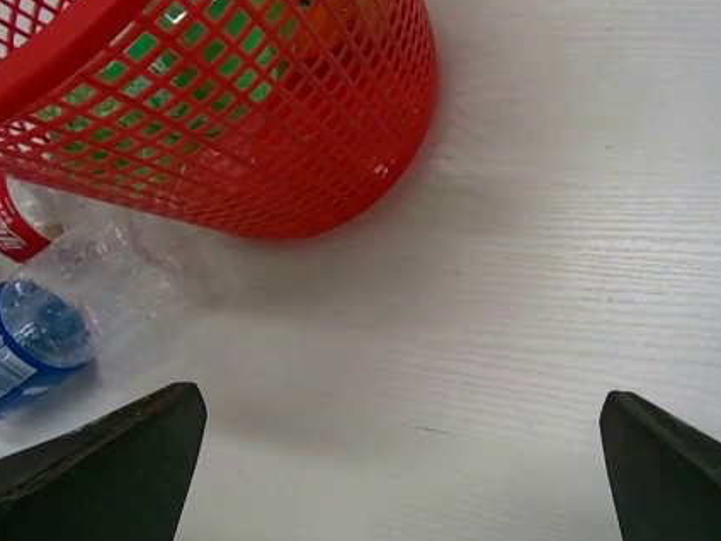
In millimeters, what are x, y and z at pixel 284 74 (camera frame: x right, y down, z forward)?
(-25, -67, 239)

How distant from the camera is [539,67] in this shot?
35.5cm

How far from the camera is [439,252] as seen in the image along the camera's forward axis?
35.2 centimetres

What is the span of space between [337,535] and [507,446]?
0.101 metres

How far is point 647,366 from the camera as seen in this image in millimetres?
294

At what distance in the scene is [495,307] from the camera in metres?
0.332

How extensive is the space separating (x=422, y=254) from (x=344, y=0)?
14.6cm

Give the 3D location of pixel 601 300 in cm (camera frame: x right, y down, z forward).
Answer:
(11.6, 1.4, 31.1)

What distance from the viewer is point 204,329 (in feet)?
1.325

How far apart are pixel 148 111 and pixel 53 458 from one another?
5.16 inches

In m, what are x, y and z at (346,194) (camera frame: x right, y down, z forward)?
(-0.007, -0.037, 0.342)

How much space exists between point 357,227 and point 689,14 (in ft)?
0.662

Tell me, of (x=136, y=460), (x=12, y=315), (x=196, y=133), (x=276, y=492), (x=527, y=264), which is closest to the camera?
(x=136, y=460)

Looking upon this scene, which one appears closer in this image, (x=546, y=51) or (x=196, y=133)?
(x=196, y=133)

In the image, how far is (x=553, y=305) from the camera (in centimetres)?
32.0

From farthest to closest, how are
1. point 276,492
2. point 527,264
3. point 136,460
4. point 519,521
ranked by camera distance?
1. point 276,492
2. point 527,264
3. point 519,521
4. point 136,460

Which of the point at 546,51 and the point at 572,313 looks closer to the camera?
the point at 572,313

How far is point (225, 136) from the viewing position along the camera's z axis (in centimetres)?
25.1

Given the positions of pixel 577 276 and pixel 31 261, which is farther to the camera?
pixel 31 261

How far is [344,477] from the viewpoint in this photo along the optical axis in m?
0.344

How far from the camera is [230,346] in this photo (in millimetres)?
393

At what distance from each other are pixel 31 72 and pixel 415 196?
224mm

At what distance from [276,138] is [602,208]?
16.2 centimetres
